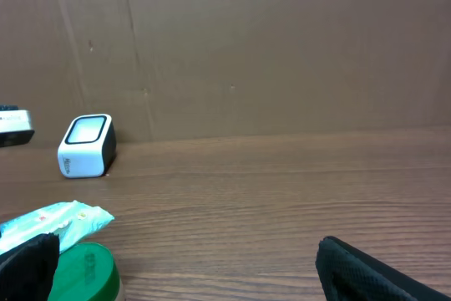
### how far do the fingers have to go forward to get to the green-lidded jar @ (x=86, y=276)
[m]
0.078 m.

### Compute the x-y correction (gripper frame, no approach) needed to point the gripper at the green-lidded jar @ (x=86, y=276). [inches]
3.2 in left, then 4.2 in down.

